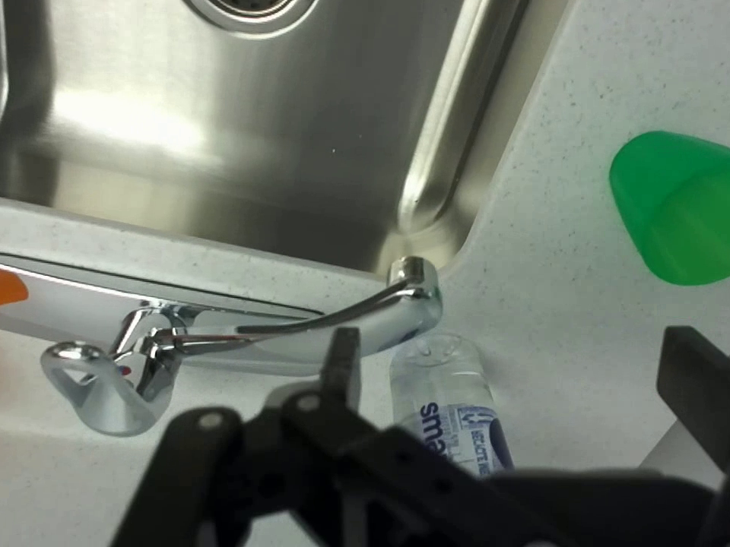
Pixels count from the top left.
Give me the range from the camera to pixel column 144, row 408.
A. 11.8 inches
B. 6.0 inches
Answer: A
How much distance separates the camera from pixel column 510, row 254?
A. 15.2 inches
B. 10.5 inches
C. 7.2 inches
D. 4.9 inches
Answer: A
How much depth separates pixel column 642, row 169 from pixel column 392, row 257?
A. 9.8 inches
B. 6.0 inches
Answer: B
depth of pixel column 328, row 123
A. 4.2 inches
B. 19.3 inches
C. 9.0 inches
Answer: B
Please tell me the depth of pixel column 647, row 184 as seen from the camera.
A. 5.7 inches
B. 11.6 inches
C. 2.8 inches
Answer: B
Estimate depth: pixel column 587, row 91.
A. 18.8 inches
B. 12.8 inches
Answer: B
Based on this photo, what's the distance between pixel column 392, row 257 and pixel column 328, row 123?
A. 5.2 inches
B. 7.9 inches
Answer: A
